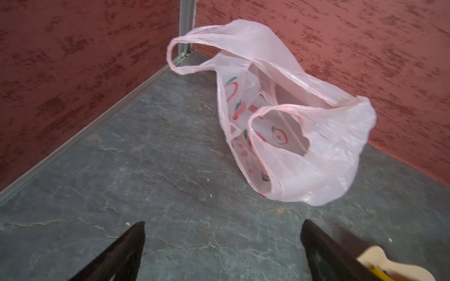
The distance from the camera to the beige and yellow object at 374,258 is 0.260 m.
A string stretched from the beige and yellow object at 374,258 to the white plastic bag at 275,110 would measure 0.281 m.
